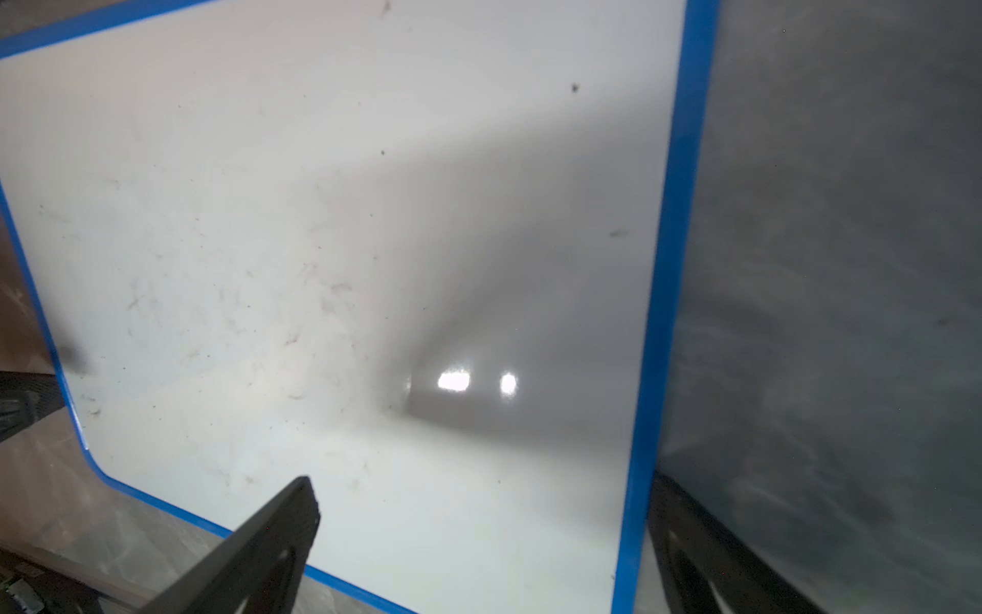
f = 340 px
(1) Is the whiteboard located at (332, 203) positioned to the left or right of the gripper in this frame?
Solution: Looks like left.
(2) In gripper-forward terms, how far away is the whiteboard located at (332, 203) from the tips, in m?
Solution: The whiteboard located at (332, 203): 0.047 meters.
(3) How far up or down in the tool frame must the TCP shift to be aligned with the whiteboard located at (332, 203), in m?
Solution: Move 0.065 meters up.
